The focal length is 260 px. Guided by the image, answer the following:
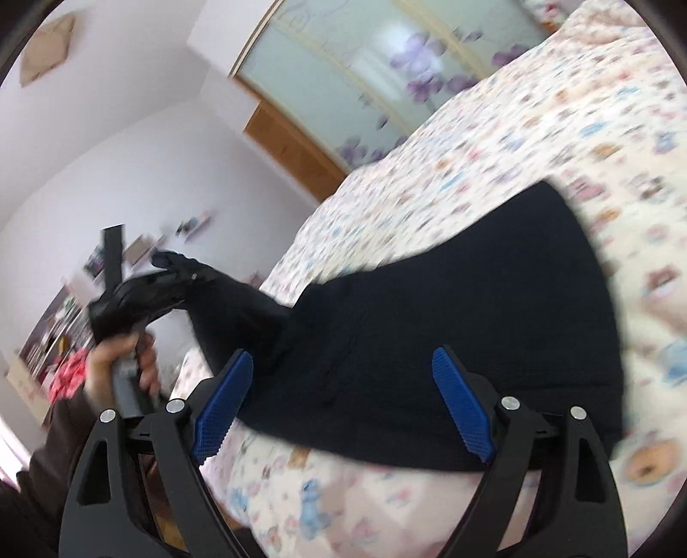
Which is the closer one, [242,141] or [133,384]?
[133,384]

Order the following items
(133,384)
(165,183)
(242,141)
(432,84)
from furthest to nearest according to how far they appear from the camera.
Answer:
1. (242,141)
2. (165,183)
3. (432,84)
4. (133,384)

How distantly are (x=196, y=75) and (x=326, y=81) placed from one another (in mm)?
2145

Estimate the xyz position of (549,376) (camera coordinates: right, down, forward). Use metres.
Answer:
(0.103, 0.049, 0.095)

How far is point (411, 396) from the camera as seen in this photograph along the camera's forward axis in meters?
0.160

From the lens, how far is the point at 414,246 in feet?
1.102

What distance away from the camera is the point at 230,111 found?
2.916 m

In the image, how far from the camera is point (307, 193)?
353.5 centimetres

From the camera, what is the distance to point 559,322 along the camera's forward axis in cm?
11.0

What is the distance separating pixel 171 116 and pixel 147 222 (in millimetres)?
1690

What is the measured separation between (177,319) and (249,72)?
2.523 metres

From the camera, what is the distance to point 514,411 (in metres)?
0.061

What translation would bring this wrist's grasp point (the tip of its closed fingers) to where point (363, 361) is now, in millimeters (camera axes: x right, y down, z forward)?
(16, 33, 87)

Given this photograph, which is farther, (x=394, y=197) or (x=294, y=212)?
(x=294, y=212)

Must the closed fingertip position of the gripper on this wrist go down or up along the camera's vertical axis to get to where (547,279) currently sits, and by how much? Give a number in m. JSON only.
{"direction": "up", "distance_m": 0.036}

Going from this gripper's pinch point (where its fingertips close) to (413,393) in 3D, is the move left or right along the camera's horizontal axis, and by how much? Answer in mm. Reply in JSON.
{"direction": "right", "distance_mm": 46}

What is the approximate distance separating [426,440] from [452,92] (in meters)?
2.205

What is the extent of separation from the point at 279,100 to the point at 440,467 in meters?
2.821

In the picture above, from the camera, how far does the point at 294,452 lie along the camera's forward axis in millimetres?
196

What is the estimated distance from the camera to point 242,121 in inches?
117.12

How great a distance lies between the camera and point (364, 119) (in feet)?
6.574

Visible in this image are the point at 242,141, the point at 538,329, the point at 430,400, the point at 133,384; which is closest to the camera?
the point at 538,329

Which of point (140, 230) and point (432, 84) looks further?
point (140, 230)

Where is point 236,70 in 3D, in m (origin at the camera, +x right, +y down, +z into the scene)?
(-1.102, -2.152, 1.926)

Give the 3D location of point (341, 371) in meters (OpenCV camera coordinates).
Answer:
(-0.002, 0.083, 0.226)

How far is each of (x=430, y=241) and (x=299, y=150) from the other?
3211 mm

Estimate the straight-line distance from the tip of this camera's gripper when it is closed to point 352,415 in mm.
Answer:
87
